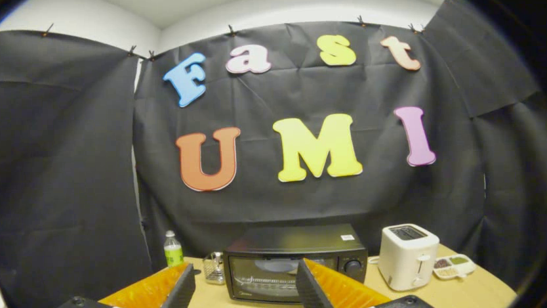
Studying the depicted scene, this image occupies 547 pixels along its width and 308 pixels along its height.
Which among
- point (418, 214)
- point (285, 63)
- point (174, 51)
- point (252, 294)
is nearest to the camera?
point (252, 294)

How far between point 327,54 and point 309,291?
1184mm

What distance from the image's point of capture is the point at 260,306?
40.8 cm

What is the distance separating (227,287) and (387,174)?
2.425ft

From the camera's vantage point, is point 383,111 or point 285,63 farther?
point 285,63

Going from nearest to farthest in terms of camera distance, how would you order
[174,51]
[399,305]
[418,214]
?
[399,305], [418,214], [174,51]

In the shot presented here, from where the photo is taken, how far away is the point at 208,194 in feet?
2.85

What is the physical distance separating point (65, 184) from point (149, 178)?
432mm

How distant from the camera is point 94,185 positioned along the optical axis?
667 mm

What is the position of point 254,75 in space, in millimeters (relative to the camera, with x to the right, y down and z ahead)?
(-82, -462, 1023)

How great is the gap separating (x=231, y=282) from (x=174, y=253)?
0.25 metres

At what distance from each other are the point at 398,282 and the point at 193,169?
36.04 inches

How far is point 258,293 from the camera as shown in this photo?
1.383 feet

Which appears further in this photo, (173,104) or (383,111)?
(173,104)

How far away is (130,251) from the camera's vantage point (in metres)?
0.72

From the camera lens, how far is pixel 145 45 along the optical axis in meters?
1.19

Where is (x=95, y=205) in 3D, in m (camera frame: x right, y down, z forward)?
(-0.739, 0.214, 0.644)

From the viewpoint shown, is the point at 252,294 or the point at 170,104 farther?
the point at 170,104

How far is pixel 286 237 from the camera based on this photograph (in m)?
0.51

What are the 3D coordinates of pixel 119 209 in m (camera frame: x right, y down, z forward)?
(-0.689, 0.263, 0.749)

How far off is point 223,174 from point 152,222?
485 millimetres

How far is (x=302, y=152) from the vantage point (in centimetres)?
88.5

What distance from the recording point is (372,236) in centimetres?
73.6
